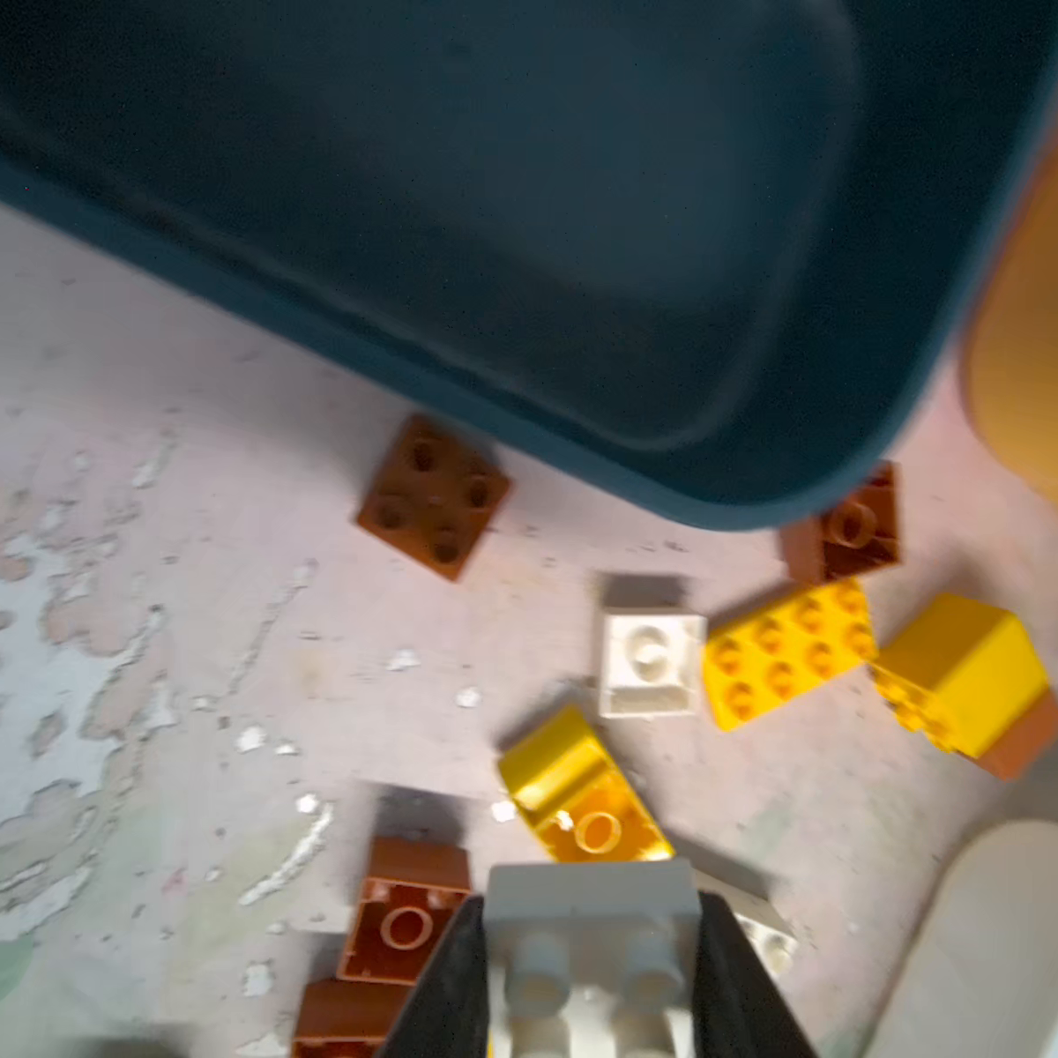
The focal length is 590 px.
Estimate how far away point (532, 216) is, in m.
0.165
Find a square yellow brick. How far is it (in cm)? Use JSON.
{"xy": [960, 674], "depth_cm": 20.0}
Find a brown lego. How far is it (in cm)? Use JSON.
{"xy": [437, 494], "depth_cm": 15.7}
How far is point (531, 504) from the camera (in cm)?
18.3
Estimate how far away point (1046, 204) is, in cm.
19.1
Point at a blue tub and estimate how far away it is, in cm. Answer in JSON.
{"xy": [637, 226], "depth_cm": 17.2}
